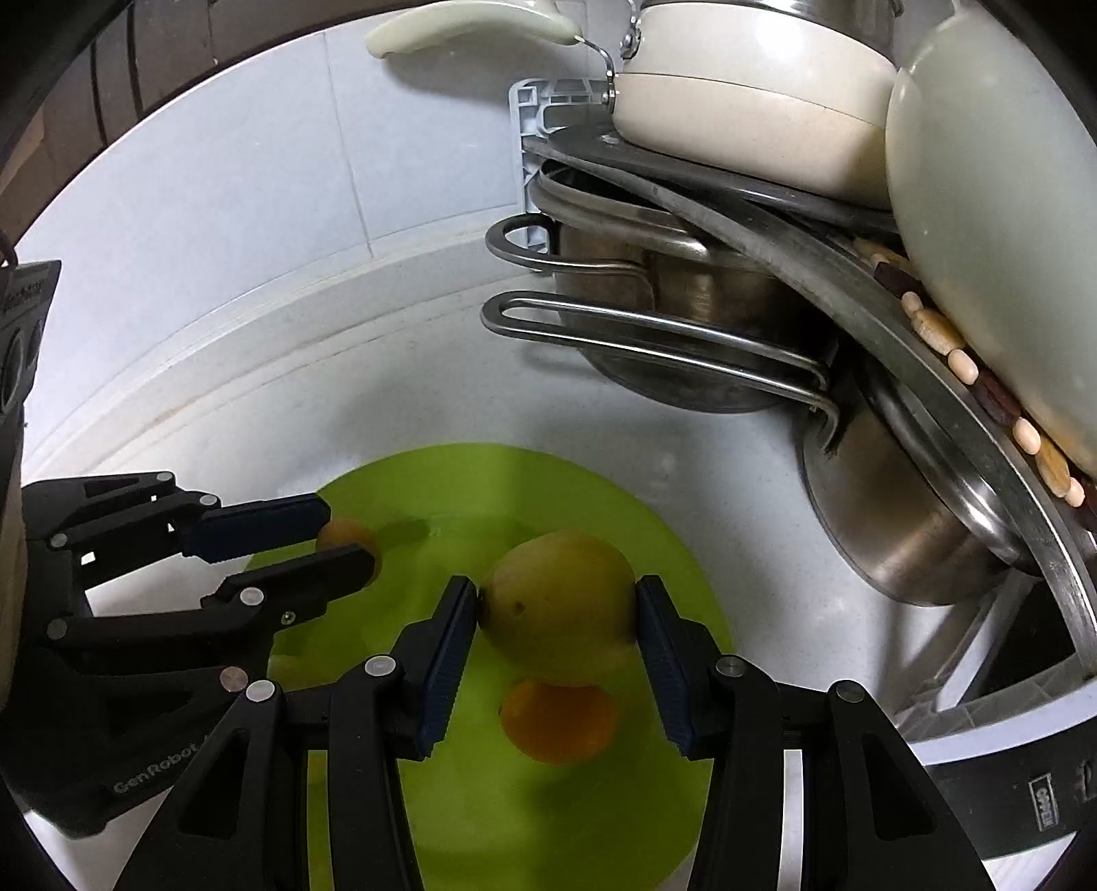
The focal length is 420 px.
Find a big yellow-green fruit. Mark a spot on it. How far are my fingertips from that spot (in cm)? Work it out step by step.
Where the fingertips would meet: pixel (558, 587), depth ~ 12.9 cm
Big yellow-green fruit: pixel (557, 607), depth ~ 10.5 cm
Ahead = object depth - fingertip depth = 10.5 - 12.9 = -2.4 cm
Right of the fingertips ~ 0.0 cm
Down from the fingertips ~ -0.2 cm
Total distance = sqrt(ahead**2 + right**2 + down**2) = sqrt((-2.4)**2 + 0.0**2 + (-0.2)**2) = 2.4 cm
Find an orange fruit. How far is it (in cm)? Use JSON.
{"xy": [561, 725], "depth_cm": 11.4}
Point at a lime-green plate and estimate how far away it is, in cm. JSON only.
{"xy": [497, 821], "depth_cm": 11.4}
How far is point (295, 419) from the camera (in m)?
0.244
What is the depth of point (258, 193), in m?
0.194
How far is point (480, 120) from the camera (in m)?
0.225
